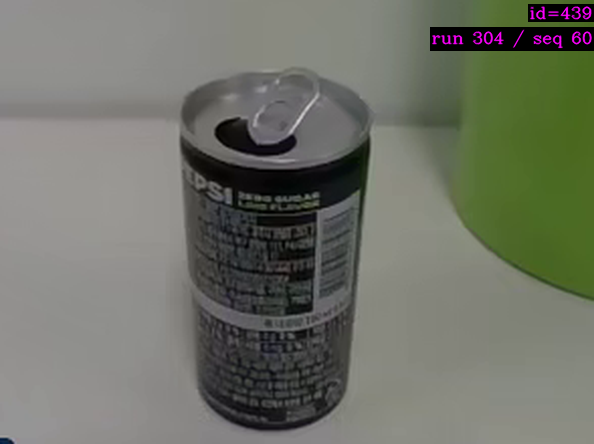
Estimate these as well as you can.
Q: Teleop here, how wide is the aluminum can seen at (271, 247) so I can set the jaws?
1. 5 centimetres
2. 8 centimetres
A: 1
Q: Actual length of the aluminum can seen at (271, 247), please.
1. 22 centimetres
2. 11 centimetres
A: 2
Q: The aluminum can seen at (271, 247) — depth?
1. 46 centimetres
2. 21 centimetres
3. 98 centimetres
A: 2
